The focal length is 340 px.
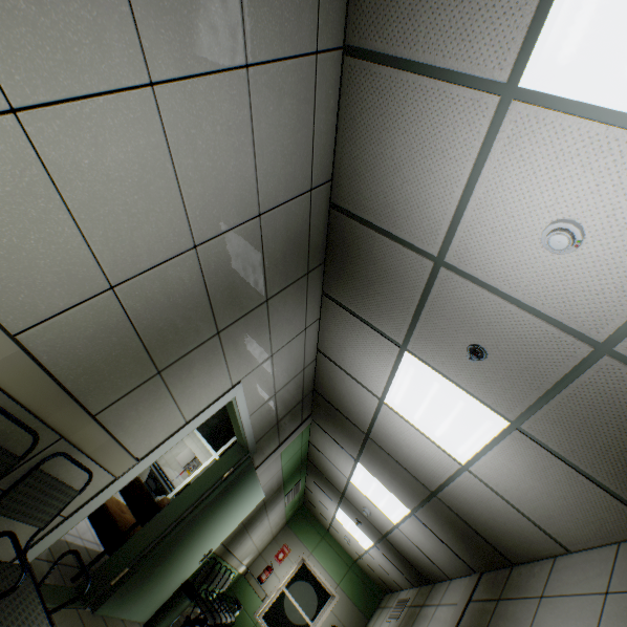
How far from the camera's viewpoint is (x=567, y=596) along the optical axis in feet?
8.61

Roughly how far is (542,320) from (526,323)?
87mm

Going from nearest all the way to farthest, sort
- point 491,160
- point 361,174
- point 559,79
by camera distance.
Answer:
point 559,79, point 491,160, point 361,174

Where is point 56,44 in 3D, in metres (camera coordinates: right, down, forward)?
(-0.84, -0.88, 1.08)

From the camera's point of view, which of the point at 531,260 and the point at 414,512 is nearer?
the point at 531,260

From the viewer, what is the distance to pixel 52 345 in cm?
165

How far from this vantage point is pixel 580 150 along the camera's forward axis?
4.71ft

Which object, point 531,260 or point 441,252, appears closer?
point 531,260

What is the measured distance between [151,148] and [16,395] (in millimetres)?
1319

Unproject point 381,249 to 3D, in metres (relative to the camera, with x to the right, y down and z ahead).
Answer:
(0.52, -0.50, 2.55)

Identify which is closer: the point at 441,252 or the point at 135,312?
the point at 135,312

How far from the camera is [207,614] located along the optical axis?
209 inches

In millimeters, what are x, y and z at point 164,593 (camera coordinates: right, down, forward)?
(-1922, 3604, 4412)

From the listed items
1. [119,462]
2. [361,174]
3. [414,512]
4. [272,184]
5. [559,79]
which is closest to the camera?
[559,79]

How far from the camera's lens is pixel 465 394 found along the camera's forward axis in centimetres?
277

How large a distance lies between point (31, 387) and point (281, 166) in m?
1.79

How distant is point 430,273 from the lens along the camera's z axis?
236 cm

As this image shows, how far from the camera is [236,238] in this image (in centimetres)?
215

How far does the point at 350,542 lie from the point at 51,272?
9425 millimetres

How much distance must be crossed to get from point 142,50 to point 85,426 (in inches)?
77.5

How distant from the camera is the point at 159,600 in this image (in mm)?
4411

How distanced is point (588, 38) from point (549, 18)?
17 centimetres

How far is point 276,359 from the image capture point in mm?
3533
